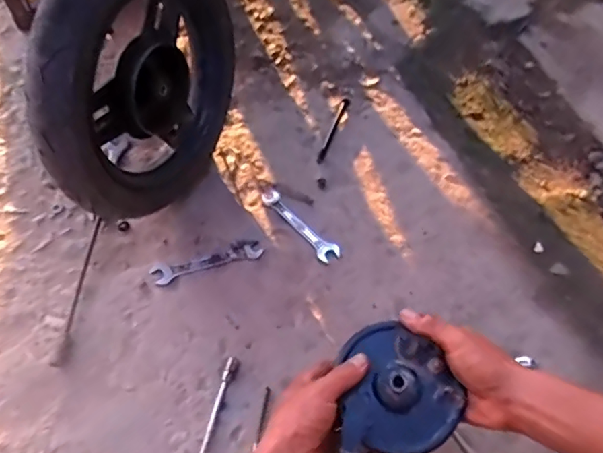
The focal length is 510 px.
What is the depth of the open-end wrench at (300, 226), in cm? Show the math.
Edges: (269, 189), (338, 258)
Physical size across the line of sight ≈ 14.7 cm
Apparent size = √((338 − 269)² + (258 − 189)²) = 98 px
Depth = focal length × physical size ÷ apparent size = 510 × 14.7 ÷ 98 = 76.5 cm
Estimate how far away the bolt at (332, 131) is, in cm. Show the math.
Edges: (347, 98), (317, 162)
Physical size across the line of sight ≈ 11.9 cm
Apparent size = √((347 − 317)² + (162 − 98)²) = 71 px
Depth = focal length × physical size ÷ apparent size = 510 × 11.9 ÷ 71 = 85.5 cm
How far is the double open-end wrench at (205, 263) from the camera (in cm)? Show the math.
Edges: (149, 274), (258, 244)
Physical size across the line of sight ≈ 16.4 cm
Apparent size = √((258 − 149)² + (274 − 244)²) = 113 px
Depth = focal length × physical size ÷ apparent size = 510 × 16.4 ÷ 113 = 74.0 cm
